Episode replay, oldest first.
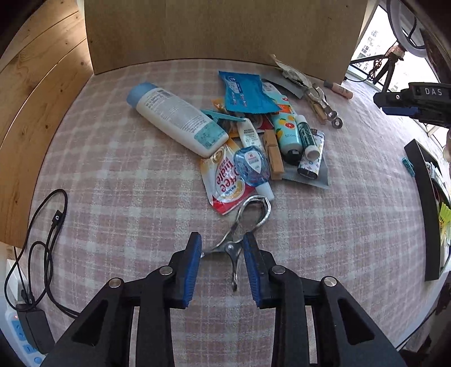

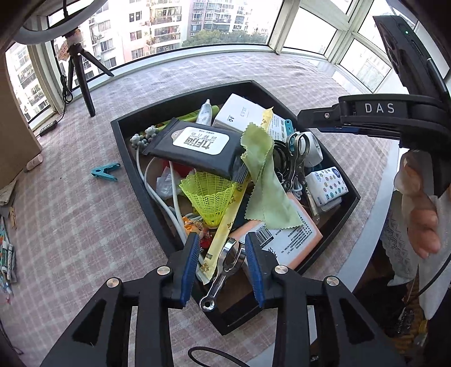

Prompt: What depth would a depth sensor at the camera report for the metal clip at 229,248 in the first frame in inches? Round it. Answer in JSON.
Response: {"result_in": 6}

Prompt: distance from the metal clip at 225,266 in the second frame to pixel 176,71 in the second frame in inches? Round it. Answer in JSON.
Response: {"result_in": 21}

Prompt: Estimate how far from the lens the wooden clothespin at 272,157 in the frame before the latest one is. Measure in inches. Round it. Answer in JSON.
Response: {"result_in": 7}

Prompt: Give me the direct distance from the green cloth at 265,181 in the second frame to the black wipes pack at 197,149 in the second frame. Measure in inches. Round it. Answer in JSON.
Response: {"result_in": 4}

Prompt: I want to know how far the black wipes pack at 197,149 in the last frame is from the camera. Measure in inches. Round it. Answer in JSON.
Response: {"result_in": 9}

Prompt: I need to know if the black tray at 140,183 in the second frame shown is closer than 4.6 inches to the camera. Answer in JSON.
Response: {"result": false}

